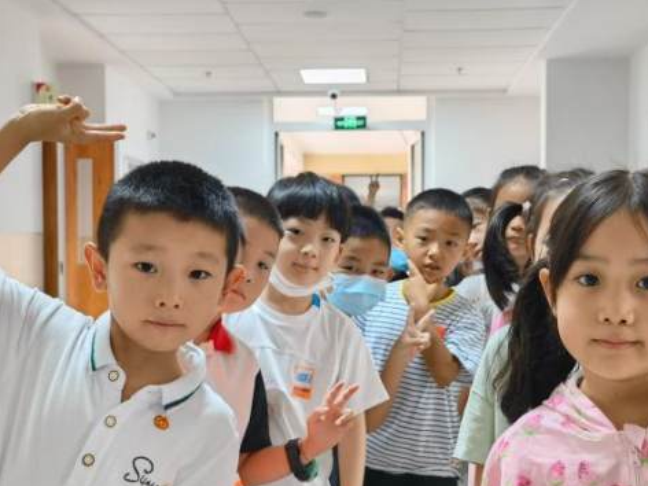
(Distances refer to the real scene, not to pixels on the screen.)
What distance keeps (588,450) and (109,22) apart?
6.04 metres

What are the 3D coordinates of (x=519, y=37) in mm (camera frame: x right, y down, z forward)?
(1499, -1568, 6951)

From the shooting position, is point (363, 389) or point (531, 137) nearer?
point (363, 389)

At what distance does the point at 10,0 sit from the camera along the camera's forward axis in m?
6.04

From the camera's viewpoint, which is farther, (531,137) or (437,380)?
(531,137)

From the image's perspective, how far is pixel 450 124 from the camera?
9.32 m

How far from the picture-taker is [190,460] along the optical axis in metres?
1.08

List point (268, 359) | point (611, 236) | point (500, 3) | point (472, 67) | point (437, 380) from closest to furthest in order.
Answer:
1. point (611, 236)
2. point (268, 359)
3. point (437, 380)
4. point (500, 3)
5. point (472, 67)

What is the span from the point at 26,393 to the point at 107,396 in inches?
4.3

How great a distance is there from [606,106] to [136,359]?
7.07 m

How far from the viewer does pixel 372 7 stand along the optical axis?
6075 mm

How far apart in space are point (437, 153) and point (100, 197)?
11.5 ft

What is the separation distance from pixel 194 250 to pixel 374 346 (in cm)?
111

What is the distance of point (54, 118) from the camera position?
113cm

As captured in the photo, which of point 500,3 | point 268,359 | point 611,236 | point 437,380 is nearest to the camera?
point 611,236

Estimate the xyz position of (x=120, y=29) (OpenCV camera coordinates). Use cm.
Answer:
(-149, -156, 666)

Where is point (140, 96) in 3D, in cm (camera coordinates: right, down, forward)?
(-179, -142, 884)

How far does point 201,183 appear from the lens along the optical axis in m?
1.14

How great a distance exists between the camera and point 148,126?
9.09 m

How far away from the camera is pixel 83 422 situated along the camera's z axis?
104 cm

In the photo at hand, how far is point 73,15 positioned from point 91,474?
19.0 feet

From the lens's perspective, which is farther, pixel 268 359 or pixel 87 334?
pixel 268 359

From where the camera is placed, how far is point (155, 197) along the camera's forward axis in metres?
1.10
